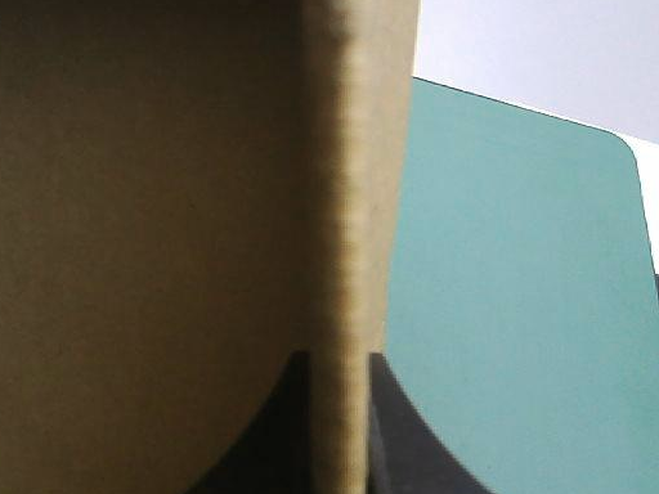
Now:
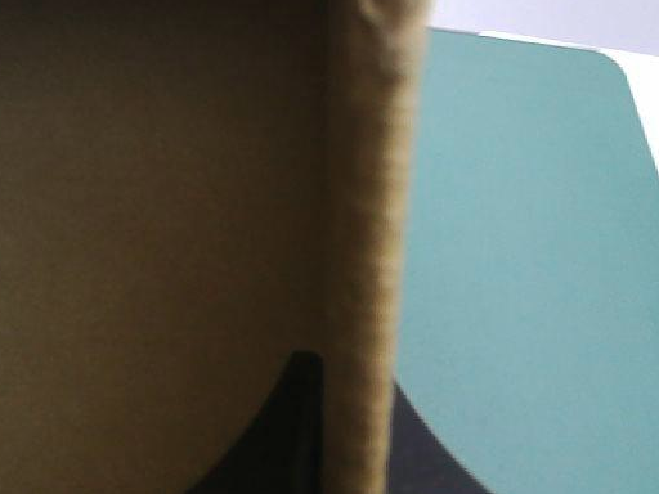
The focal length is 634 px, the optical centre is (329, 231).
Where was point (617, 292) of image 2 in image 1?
[596, 365]
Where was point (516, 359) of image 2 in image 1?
[490, 414]
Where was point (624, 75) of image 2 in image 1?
[635, 158]
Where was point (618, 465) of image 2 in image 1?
out of view
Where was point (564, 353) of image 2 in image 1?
[537, 416]
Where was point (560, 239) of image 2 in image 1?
[549, 306]
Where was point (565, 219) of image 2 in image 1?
[556, 287]
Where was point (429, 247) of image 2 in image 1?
[422, 293]
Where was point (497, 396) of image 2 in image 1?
[466, 447]
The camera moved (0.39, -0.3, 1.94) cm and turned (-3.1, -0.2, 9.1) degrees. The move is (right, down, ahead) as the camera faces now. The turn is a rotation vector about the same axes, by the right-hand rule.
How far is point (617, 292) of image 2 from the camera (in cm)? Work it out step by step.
In image 1: (596, 365)
Lens distortion: small
Without the rotation = (596, 365) rotated by (3.1, 0.2, -9.1) degrees = (611, 286)
Shift in x = 611 − 617 = -6 px, too small to triangulate
Depth by eye ≈ 51.3 cm
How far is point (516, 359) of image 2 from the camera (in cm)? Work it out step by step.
In image 1: (490, 414)
Lens distortion: small
Without the rotation = (490, 414) rotated by (3.1, 0.2, -9.1) degrees = (514, 350)
Shift in y = 350 − 359 = -9 px, too small to triangulate
Depth by eye ≈ 46.7 cm
